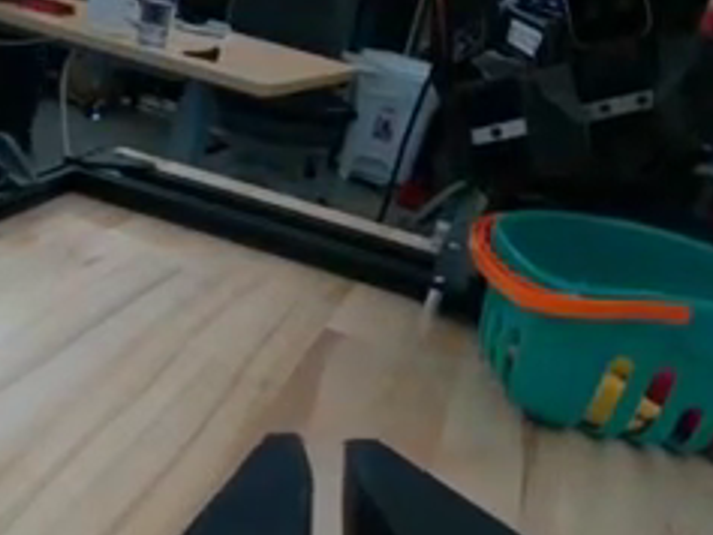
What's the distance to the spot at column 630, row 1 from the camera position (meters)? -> about 0.575 meters
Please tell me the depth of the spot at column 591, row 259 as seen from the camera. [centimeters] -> about 71.4 centimeters
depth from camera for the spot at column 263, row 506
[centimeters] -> about 8.4 centimeters
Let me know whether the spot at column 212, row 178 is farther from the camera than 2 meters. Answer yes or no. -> no
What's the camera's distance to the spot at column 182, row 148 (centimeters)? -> about 237.0 centimeters
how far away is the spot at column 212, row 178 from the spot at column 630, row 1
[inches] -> about 17.8 inches
